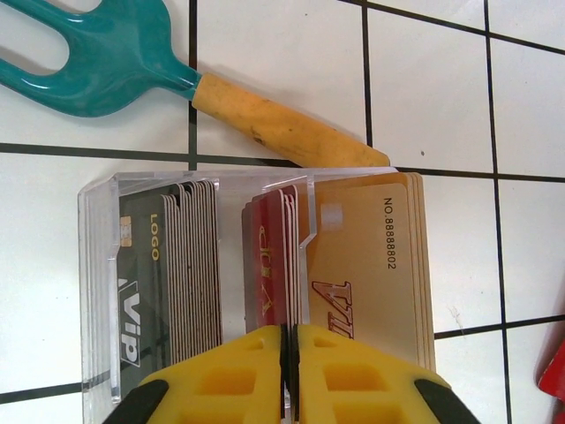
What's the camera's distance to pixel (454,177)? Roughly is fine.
0.22 m or so.
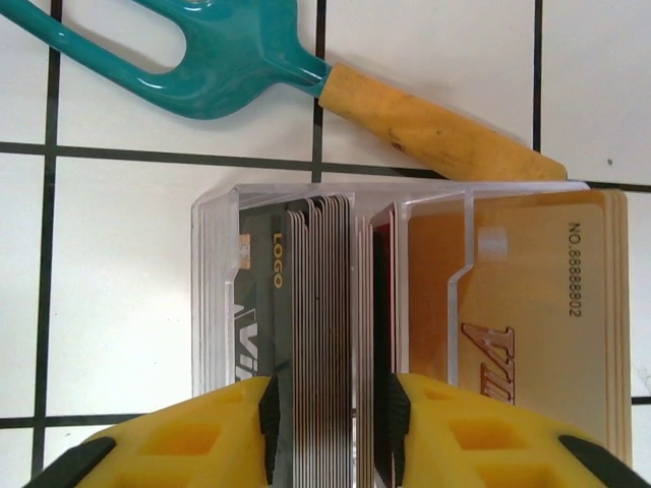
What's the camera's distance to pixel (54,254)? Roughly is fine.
0.15 m or so.
